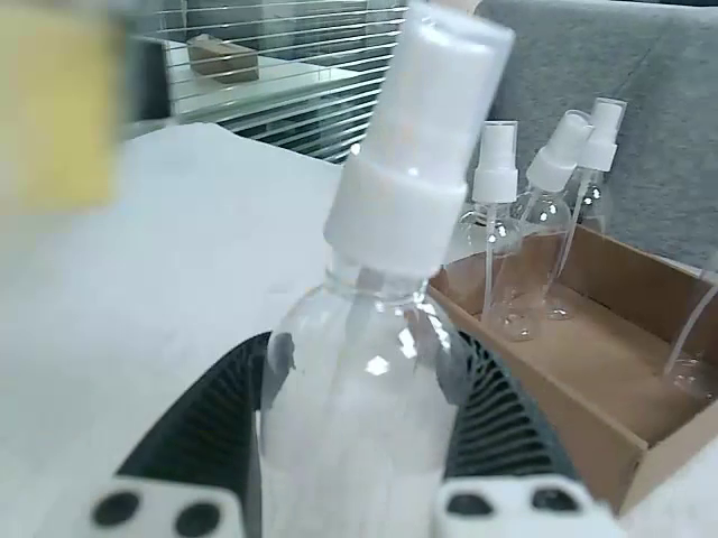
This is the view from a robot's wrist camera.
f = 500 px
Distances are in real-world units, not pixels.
Can you measure the spot at <145, 281> to the spot at <135, 502>? No need to be exact.
0.34 m
For the log: distance between the spot at <352, 335> and the spot at <324, 464>? No need to be exact.
0.03 m
Guess how far the spot at <324, 464> is from the lens. No need to be exact.
0.10 m
From this vantage point, how far off is the spot at <352, 335>? No need to be exact.
0.10 m
Are the camera and the spot at <645, 63> more than 0.9 m apart? Return a boolean.
False
